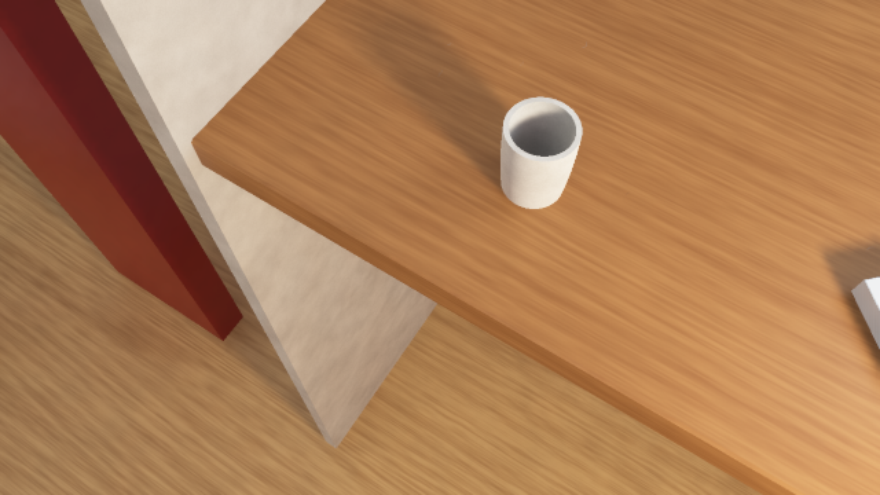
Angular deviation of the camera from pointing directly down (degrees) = 28
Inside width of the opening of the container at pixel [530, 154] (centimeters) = 4
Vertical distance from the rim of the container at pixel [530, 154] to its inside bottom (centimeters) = 5
